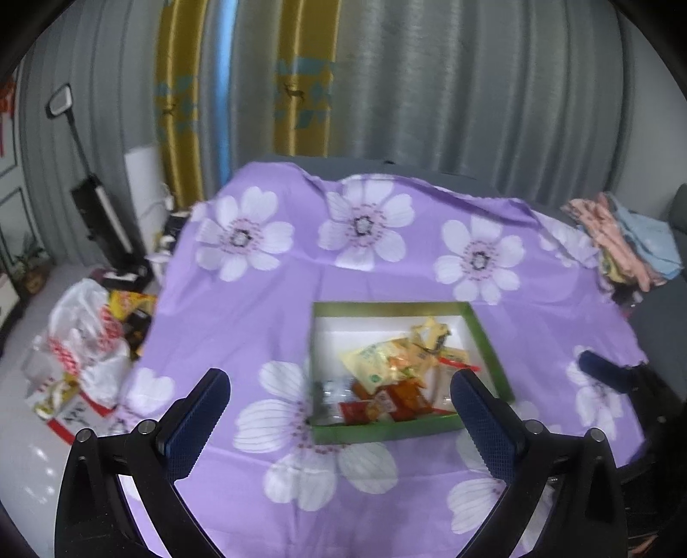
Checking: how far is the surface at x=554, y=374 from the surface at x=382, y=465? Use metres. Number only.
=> 0.376
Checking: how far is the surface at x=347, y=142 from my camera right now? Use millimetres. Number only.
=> 863
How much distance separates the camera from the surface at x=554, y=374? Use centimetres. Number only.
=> 36.8
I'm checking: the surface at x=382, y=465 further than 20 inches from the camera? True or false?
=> false
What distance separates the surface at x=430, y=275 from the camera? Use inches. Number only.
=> 23.2
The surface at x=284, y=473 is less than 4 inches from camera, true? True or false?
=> false
